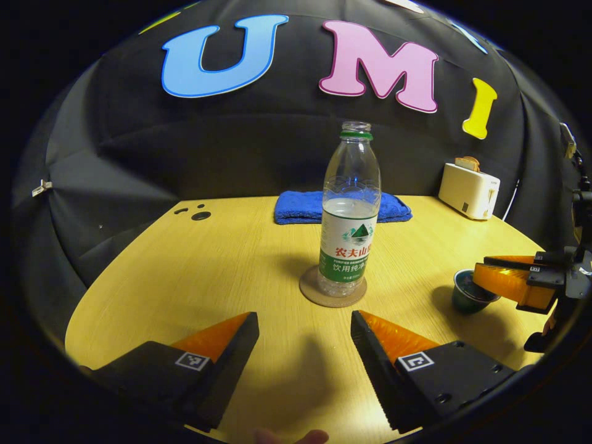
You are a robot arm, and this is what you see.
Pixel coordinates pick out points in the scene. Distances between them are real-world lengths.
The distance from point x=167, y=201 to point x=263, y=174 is 32.4 cm.
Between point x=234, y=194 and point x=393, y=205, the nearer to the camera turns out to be point x=393, y=205.
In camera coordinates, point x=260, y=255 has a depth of 32.8 cm.
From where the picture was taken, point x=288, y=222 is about 42.7 cm away.
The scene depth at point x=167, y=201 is 52.3 cm.
